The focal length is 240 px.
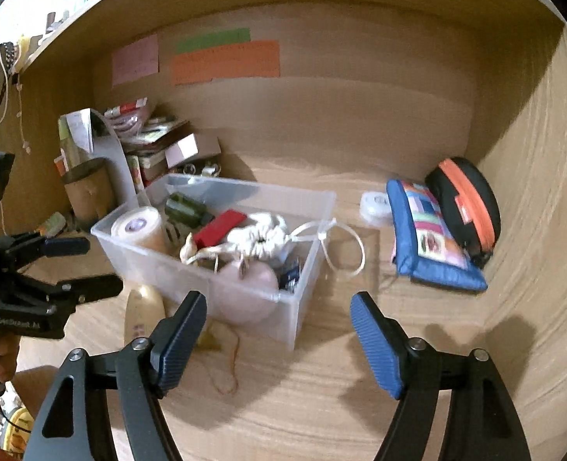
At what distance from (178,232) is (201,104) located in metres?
0.239

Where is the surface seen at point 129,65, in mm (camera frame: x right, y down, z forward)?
(-315, -346, 334)

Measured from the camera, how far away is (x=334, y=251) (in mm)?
311

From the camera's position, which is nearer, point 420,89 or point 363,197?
point 420,89

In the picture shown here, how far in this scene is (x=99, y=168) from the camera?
0.302 metres

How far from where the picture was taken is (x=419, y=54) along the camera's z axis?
0.785 feet

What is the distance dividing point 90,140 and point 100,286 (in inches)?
10.34

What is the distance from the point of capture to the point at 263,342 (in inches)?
8.06

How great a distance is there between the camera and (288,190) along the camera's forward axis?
0.290 meters

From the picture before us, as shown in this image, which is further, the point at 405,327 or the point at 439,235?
the point at 439,235

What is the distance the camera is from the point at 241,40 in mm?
291

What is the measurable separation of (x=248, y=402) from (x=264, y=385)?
21 millimetres

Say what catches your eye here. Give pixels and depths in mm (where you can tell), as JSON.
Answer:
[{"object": "small white disc", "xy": [374, 204], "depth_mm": 356}, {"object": "red case", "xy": [223, 226], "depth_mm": 248}, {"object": "white tape roll", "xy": [137, 226], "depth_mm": 242}, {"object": "blue patchwork pouch", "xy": [429, 233], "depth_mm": 236}, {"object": "clear plastic bin", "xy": [203, 272]}]

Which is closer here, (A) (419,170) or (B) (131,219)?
(B) (131,219)

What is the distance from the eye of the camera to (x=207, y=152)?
0.375 metres

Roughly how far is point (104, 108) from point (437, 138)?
27.22 inches

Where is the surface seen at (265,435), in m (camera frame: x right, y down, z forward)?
(-0.013, 0.155, 0.133)

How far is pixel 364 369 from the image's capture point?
7.06 inches
